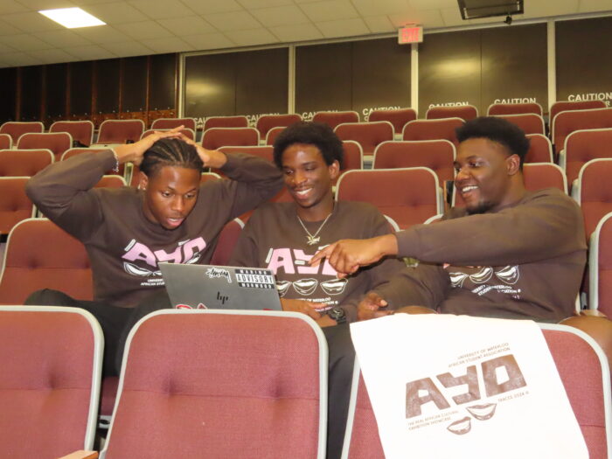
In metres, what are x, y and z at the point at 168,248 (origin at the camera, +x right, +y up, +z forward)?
(-0.47, -0.07, 1.91)

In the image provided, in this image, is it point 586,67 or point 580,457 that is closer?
point 580,457

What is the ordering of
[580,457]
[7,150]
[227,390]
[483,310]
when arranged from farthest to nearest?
[7,150] > [483,310] > [227,390] > [580,457]

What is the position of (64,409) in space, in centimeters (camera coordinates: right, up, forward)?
(-51, -38, 119)

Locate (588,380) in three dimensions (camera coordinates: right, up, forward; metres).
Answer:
(0.51, -0.27, 1.01)

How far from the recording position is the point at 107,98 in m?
8.84

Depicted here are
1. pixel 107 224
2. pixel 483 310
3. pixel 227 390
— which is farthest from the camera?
pixel 107 224

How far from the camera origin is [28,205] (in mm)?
2854

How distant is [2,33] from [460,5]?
19.3 feet

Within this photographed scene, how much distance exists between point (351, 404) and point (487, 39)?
7.19 meters

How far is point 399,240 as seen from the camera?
4.26 feet

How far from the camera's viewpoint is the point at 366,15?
270 inches

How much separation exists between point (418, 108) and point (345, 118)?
91.4 inches

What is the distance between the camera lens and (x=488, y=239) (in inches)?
52.5

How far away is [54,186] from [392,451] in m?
1.36

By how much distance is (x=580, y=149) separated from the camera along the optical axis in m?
3.29

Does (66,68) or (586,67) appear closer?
(586,67)

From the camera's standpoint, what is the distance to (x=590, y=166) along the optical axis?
2.48 m

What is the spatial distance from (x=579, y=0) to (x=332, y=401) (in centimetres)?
664

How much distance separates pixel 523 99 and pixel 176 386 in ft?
22.9

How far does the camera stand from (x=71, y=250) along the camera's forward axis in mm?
2113

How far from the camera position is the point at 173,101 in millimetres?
8578

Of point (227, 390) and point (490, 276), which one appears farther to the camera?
point (490, 276)
